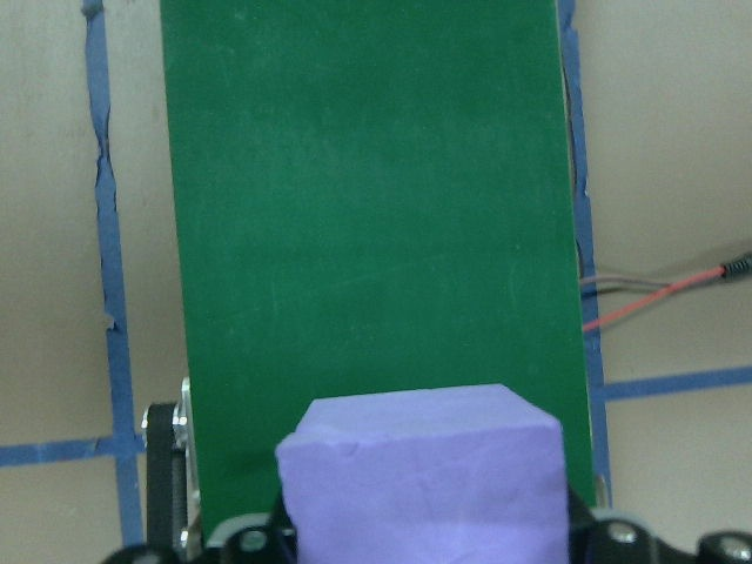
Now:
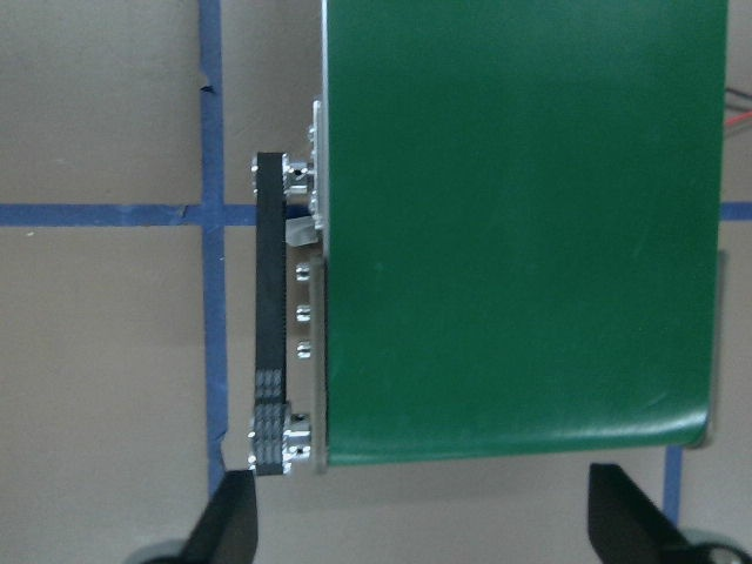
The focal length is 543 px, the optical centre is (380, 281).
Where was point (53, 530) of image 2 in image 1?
out of view
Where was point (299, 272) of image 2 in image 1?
moved
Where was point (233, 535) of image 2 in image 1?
on the gripper
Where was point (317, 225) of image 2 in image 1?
moved
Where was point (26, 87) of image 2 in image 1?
out of view
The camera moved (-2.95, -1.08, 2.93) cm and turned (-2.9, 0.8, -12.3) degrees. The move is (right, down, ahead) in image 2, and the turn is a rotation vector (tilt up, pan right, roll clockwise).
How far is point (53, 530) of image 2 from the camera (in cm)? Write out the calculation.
Match in image 1: out of view, so can't triangulate
Depth: about 25.4 cm
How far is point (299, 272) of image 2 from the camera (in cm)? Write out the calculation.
Match in image 1: it moved, so can't triangulate
Depth: about 19.5 cm
